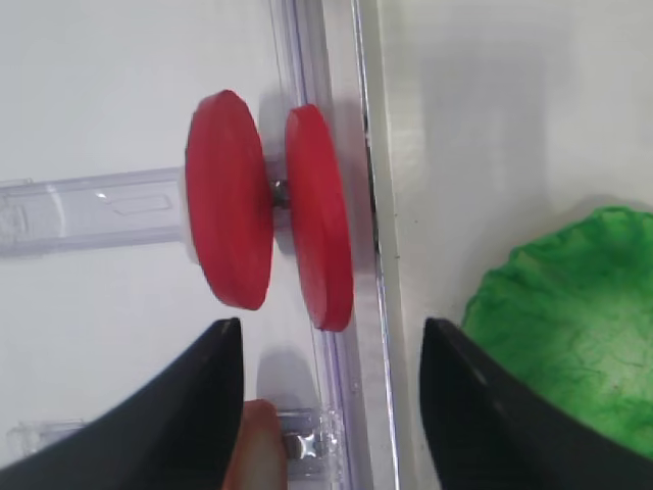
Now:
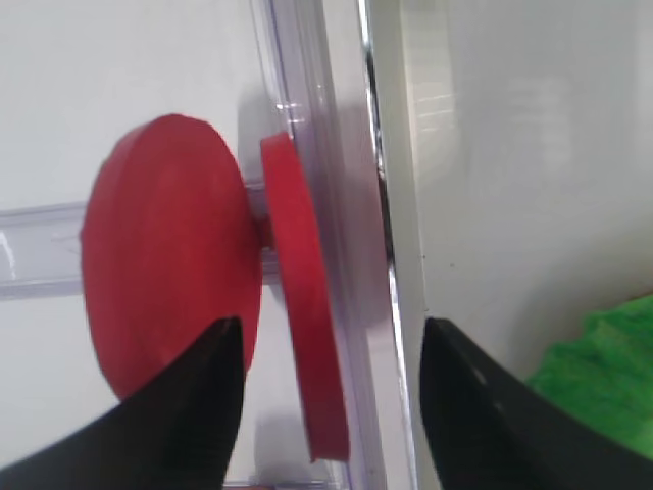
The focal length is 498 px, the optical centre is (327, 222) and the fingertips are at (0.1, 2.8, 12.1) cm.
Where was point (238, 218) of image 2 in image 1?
[259, 183]
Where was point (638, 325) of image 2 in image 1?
[546, 254]
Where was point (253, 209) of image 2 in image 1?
[268, 179]
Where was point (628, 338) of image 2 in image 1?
[540, 266]
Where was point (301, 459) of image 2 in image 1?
[295, 390]
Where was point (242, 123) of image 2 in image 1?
[262, 114]
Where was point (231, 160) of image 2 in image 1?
[257, 137]
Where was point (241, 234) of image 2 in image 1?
[260, 195]
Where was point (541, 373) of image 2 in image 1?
[480, 291]
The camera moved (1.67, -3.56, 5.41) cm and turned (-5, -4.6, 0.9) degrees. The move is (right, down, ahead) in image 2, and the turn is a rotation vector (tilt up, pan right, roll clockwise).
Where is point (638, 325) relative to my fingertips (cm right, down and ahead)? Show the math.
In image 1: (546, 254)
Lens distortion: small
With the camera's turn undone = (546, 254) rotated by (5, 4.6, -0.9) degrees = (595, 207)
Disparity in y = 207 - 325 = -118 px
Pixels from centre = 207 - 222 = -15 px
Depth = (focal length * move down - pixels from centre * move ahead) / disparity = (498 * (-3.56) - (-15) * 5.41) / (-118) = (-1772.88 - (-81.15)) / (-118) = -1691.73 / (-118) = 14.3 cm
Right of the camera = (x - centre x) * depth / focal length = (638 - 327) * 14.3 / 498 = 8.9 cm
Down from the camera = (y - centre y) * depth / focal length = (325 - 222) * 14.3 / 498 = 3.0 cm
From the fingertips = (right, down, depth) - fingertips = (8.9, 3.0, 14.3) - (0.1, 2.8, 12.1) = (8.8, 0.2, 2.2) cm
Between the fingers? no
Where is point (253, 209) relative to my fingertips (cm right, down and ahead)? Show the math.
In image 1: (268, 179)
Lens distortion: small
With the camera's turn undone = (268, 179) rotated by (5, 4.6, -0.9) degrees = (307, 136)
Disparity in y = 136 - 209 = -73 px
Pixels from centre = 136 - 222 = -86 px
Depth = (focal length * move down - pixels from centre * move ahead) / disparity = (498 * (-3.56) - (-86) * 5.41) / (-73) = (-1772.88 - (-465.26)) / (-73) = -1307.62 / (-73) = 17.9 cm
Right of the camera = (x - centre x) * depth / focal length = (253 - 327) * 17.9 / 498 = -2.7 cm
Down from the camera = (y - centre y) * depth / focal length = (209 - 222) * 17.9 / 498 = -0.5 cm
From the fingertips = (right, down, depth) - fingertips = (-2.7, -0.5, 17.9) - (0.1, 2.8, 12.1) = (-2.8, -3.3, 5.8) cm
Between the fingers? no
